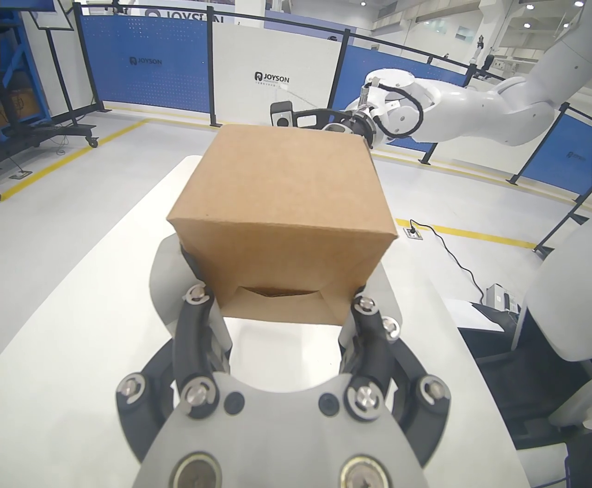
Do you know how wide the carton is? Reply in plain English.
Side to side, the width of the carton is about 8.1 cm.

